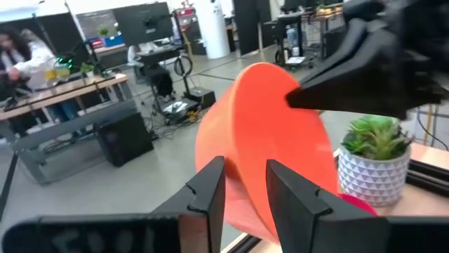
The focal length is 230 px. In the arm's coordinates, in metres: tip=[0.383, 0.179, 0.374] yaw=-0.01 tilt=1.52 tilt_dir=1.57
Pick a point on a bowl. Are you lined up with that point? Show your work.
Bowl: pixel (266, 140)
Where the gripper would land, going straight down: (247, 168)
Error right in the image: about 0.019 m
Error up in the image: about 0.077 m
Image right, in the arm's axes = (cos(yaw), sin(yaw)) = (cos(-0.01), sin(-0.01)) = (1.000, -0.010)
Image up, in the arm's axes = (-sin(yaw), cos(yaw)) = (0.010, 1.000)
Move = error right * image right + error up * image up = 0.019 * (1.000, -0.010) + 0.077 * (0.010, 1.000) = (0.020, 0.077) m
Goal = tip + move = (0.383, 0.179) + (0.020, 0.077) = (0.403, 0.256) m
Distance to move = sqrt(0.020^2 + 0.077^2) = 0.080 m
Lined up (within 0.02 m)? 0.080 >= 0.02, so no
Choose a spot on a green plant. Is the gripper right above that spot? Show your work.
Green plant: pixel (374, 161)
Where the gripper would land, going straight down: (247, 168)
Error right in the image: about 0.253 m
Error up in the image: about 0.288 m
Image right, in the arm's axes = (cos(yaw), sin(yaw)) = (cos(-0.01), sin(-0.01)) = (1.000, -0.010)
Image up, in the arm's axes = (-sin(yaw), cos(yaw)) = (0.010, 1.000)
Move = error right * image right + error up * image up = 0.253 * (1.000, -0.010) + 0.288 * (0.010, 1.000) = (0.256, 0.285) m
Goal = tip + move = (0.383, 0.179) + (0.256, 0.285) = (0.639, 0.464) m
Distance to move = sqrt(0.256^2 + 0.285^2) = 0.383 m
Lined up (within 0.02 m)? 0.383 >= 0.02, so no
